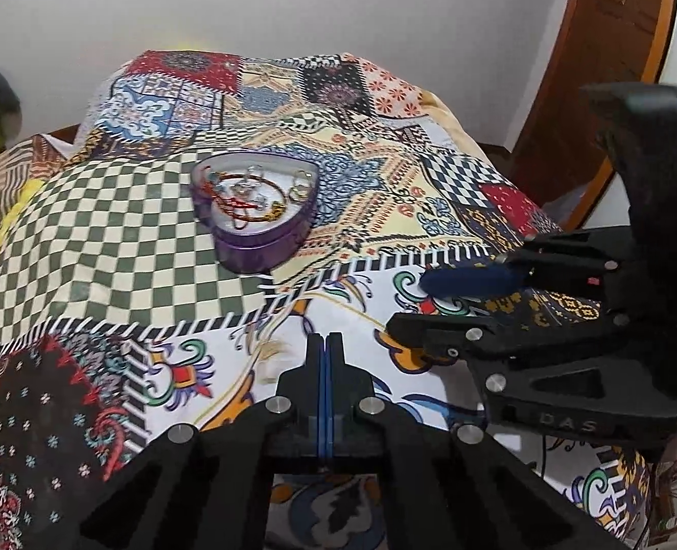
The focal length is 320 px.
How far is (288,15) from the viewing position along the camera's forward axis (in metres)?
0.982

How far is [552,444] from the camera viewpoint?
100 millimetres

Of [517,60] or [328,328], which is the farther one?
[517,60]

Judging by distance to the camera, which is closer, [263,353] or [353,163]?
[263,353]

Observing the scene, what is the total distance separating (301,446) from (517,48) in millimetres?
2217

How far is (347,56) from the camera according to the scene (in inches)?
25.39

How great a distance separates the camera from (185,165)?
24.6cm

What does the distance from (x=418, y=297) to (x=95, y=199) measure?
0.835 feet

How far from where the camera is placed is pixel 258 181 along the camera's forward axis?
8.88 inches

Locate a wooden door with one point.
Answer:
[606, 47]

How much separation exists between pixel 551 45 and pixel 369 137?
82.11 inches

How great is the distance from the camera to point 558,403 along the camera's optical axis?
0.074 meters

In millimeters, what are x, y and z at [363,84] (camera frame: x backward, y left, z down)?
(-618, -60, -431)

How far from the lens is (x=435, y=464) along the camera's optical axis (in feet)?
0.207

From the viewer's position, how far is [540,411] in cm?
7.7

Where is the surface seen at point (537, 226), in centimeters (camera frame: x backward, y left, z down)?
(-31.7, -23.8, -5.5)

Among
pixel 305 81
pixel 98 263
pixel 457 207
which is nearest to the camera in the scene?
pixel 98 263

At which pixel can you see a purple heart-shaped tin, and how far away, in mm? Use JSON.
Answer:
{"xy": [256, 221], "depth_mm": 192}
